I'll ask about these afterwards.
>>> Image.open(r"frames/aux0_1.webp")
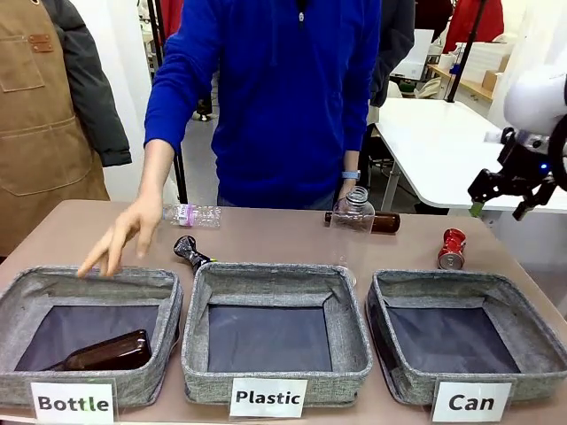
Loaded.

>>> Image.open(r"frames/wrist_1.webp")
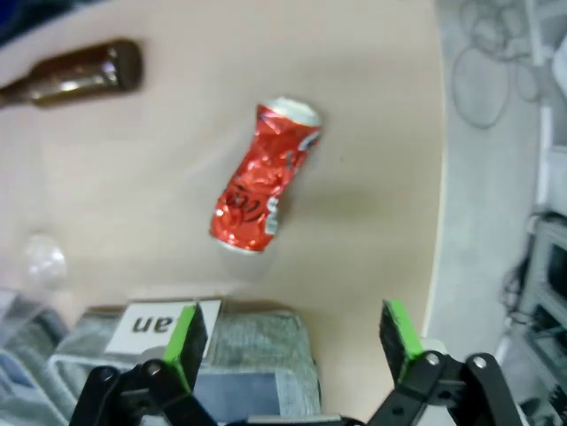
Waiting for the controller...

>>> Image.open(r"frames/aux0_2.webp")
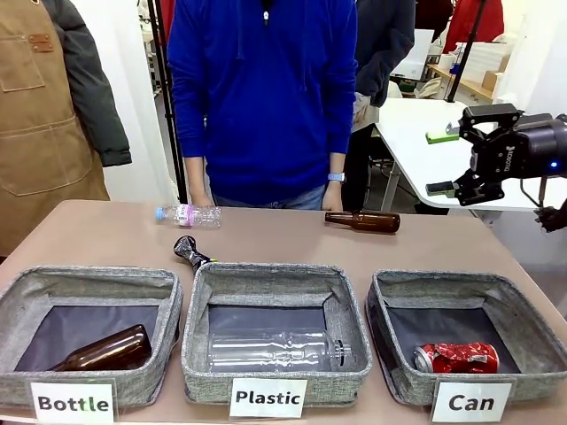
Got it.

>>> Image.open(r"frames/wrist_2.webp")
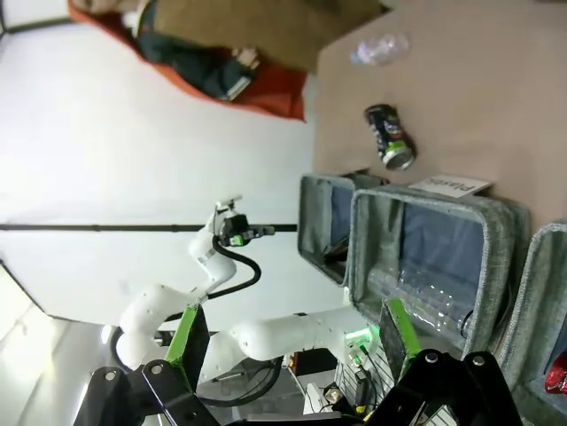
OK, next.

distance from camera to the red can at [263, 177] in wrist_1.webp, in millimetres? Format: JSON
{"value_mm": 250}
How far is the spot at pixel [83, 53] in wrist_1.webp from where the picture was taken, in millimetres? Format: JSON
{"value_mm": 213}
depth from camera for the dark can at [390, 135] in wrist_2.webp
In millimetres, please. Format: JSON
{"value_mm": 537}
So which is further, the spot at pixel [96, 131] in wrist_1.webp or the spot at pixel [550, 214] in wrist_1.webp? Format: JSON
{"value": "spot at pixel [550, 214] in wrist_1.webp"}
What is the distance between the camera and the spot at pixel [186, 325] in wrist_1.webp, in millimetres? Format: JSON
{"value_mm": 119}
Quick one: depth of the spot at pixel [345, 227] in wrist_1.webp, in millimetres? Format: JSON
{"value_mm": 292}
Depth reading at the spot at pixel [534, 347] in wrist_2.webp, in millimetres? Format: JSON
{"value_mm": 274}
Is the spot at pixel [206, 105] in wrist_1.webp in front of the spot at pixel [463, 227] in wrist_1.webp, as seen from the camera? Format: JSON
{"value": true}
